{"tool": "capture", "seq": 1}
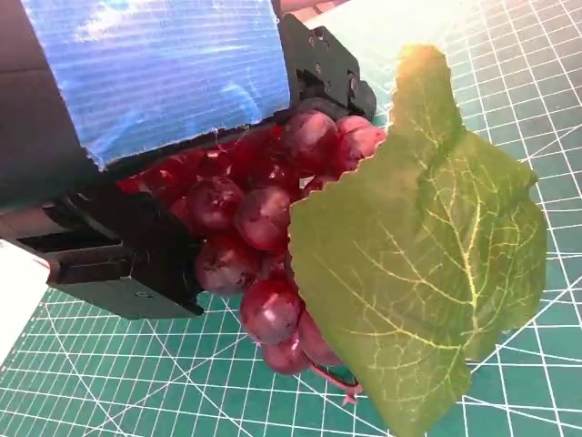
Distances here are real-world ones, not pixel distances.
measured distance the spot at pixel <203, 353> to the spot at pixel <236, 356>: 16 millimeters
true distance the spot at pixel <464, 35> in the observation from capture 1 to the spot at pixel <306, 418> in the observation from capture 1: 182 millimeters
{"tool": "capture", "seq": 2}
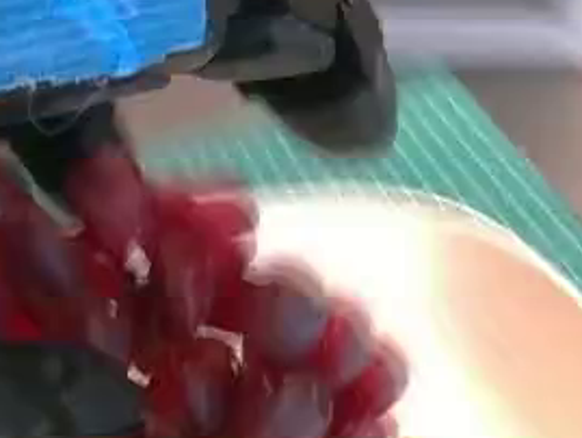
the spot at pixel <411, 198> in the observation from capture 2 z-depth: 385 millimeters
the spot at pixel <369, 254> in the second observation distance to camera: 324 millimeters
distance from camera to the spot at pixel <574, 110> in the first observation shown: 119 millimeters
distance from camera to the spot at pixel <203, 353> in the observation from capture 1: 138 millimeters
